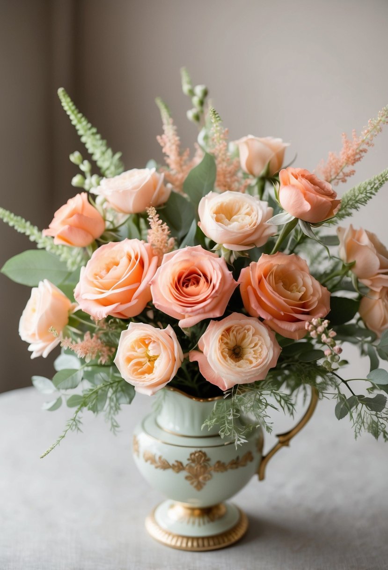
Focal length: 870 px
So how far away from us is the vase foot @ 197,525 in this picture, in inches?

38.8 in

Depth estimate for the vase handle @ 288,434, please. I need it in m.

0.983 m

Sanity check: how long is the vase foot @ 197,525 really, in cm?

11.5 cm

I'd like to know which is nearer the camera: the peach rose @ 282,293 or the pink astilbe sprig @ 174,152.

the peach rose

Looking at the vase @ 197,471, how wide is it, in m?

0.135 m

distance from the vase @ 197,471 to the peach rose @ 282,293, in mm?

238 mm

